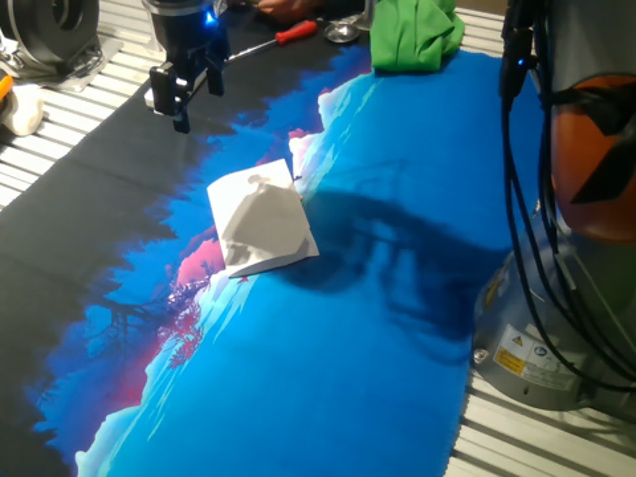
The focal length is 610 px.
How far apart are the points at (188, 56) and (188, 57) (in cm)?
0.2
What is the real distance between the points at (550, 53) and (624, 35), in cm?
6.8
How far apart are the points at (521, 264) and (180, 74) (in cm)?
46.0
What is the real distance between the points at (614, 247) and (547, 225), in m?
0.174
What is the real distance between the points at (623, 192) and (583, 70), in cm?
10.0
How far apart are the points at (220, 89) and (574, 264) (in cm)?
50.0
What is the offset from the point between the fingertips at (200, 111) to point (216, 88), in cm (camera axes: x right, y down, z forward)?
2.0, -3.6, 1.5
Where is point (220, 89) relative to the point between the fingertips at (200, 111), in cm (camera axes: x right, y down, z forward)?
2.6, -3.4, 1.4
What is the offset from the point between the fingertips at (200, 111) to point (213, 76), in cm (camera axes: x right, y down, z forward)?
1.8, -4.9, 0.2
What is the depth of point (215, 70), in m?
0.826
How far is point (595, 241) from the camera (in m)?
0.514
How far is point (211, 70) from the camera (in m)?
0.829
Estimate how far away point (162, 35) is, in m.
0.714
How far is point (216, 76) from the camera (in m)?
0.830
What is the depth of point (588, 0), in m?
0.454
